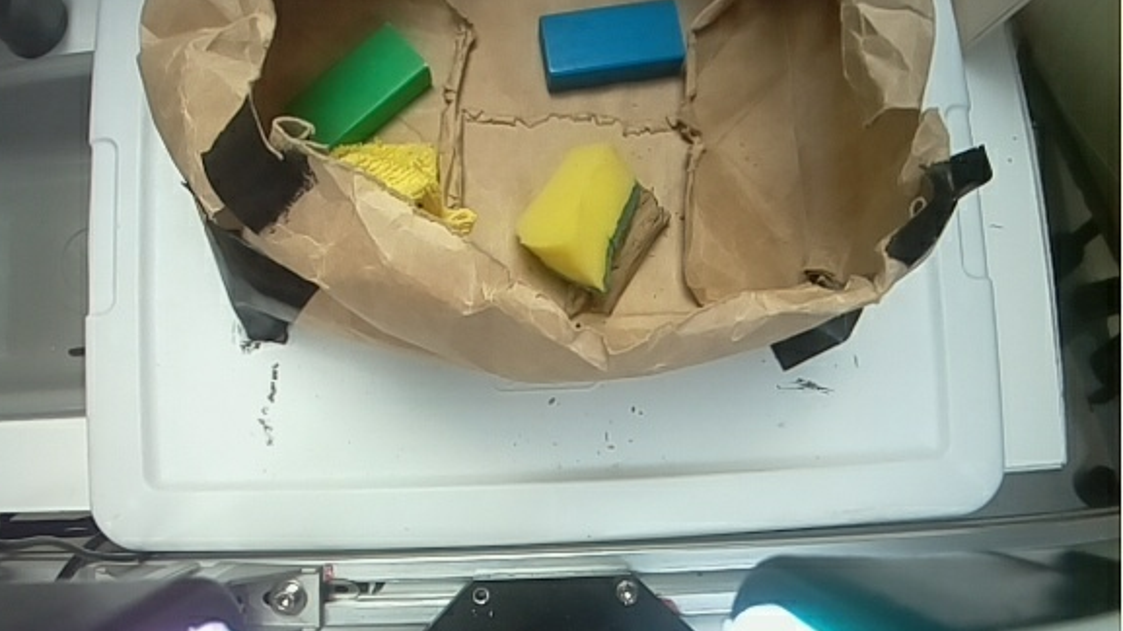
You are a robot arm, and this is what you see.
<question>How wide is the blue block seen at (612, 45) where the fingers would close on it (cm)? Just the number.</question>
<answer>3.4</answer>
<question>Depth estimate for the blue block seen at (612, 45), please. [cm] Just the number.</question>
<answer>27.6</answer>
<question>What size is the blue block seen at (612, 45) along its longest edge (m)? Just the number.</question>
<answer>0.063</answer>
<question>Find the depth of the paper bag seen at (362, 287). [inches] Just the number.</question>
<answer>7.0</answer>
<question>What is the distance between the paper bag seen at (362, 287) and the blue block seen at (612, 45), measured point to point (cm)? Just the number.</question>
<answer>18.1</answer>
